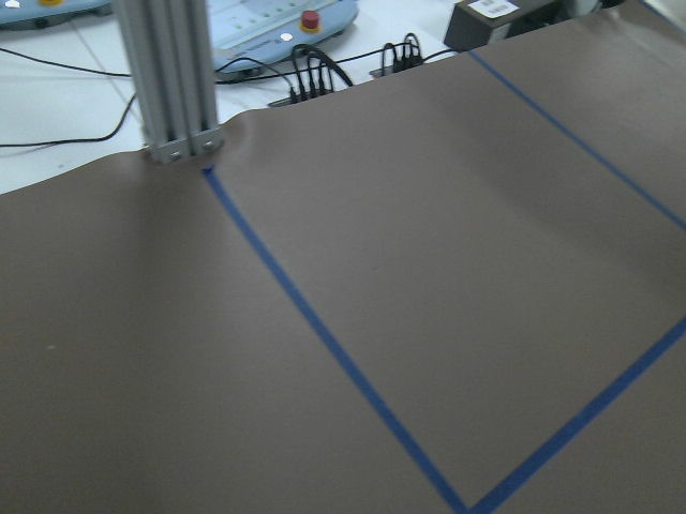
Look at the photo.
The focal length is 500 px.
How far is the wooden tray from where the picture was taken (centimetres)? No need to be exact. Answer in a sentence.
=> I can't find the wooden tray in this picture.
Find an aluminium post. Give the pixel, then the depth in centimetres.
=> (166, 76), 40cm
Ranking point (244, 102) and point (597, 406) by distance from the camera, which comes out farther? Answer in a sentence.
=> Point (244, 102), it's more distant.
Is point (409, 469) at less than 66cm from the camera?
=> Yes.
